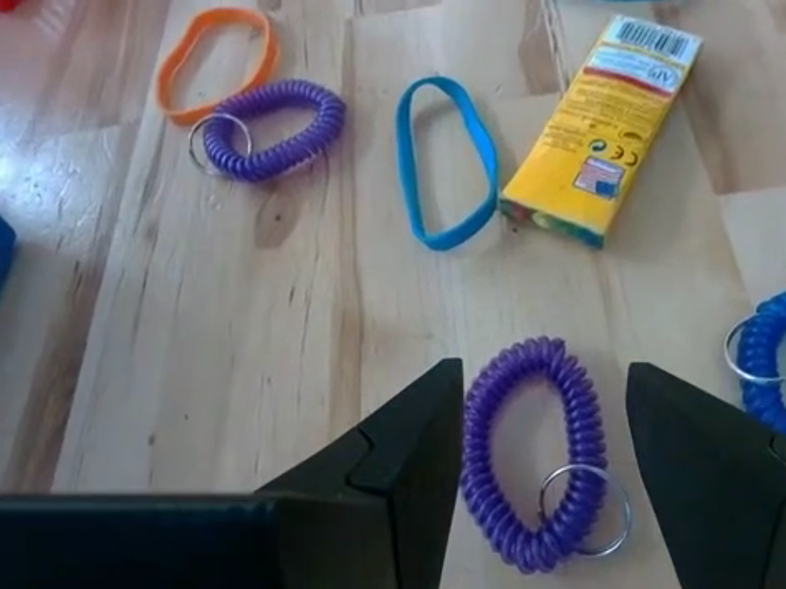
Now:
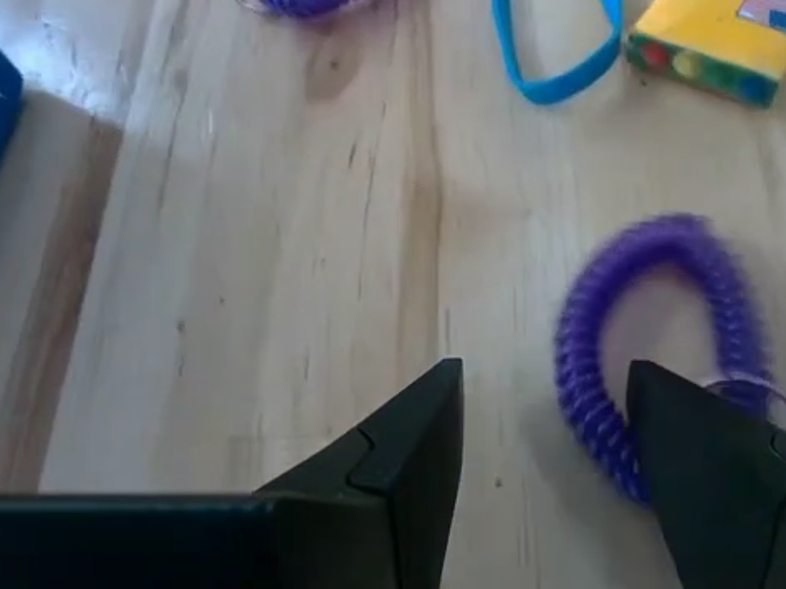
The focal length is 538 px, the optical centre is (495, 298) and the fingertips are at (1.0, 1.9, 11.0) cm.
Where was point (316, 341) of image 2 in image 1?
[264, 448]
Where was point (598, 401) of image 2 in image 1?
[491, 492]
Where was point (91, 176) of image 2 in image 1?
[74, 316]
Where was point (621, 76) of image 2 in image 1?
[498, 225]
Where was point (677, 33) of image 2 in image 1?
[533, 199]
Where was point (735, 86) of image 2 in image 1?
[576, 236]
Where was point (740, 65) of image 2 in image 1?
[577, 223]
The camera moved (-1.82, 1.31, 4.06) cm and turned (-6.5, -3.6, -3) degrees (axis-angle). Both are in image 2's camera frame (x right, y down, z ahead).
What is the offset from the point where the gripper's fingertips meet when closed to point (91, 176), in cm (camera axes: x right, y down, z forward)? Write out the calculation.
Same point in image 1: (74, 316)
Lens distortion: small
With the camera's turn undone = (74, 316) rotated by (6.5, 3.6, 3) degrees = (125, 235)
Parallax in y = 235 - 176 = 59 px
Pixels from centre = 235 - 298 = -63 px
Depth = (focal length * move down - pixels from centre * move ahead) / parallax = (538 * 1.31 - (-63) * 4.06) / 59 = (704.78 - (-255.78)) / 59 = 960.56 / 59 = 16.3 cm
Right of the camera: about -12.4 cm
Down from the camera: about -3.8 cm
From the fingertips = (right, down, depth) - fingertips = (-12.4, -3.8, 16.3) - (1.0, 1.9, 11.0) = (-13.4, -5.7, 5.3) cm
Between the fingers? no
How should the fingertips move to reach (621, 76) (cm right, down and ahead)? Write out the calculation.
Same point in image 1: (498, 225)
Lens distortion: small
With the camera's turn undone = (498, 225) rotated by (6.5, 3.6, 3) degrees = (538, 162)
Parallax in y = 162 - 76 = 86 px
Pixels from centre = 162 - 298 = -136 px
Depth = (focal length * move down - pixels from centre * move ahead) / parallax = (538 * 1.31 - (-136) * 4.06) / 86 = (704.78 - (-552.16)) / 86 = 1256.94 / 86 = 14.6 cm
Right of the camera = (x - centre x) * depth / focal length = (621 - 495) * 14.6 / 538 = 3.4 cm
Down from the camera = (y - centre y) * depth / focal length = (76 - 298) * 14.6 / 538 = -6.0 cm
From the fingertips = (right, down, depth) - fingertips = (3.4, -6.0, 14.6) - (1.0, 1.9, 11.0) = (2.4, -7.9, 3.6) cm
Between the fingers? no
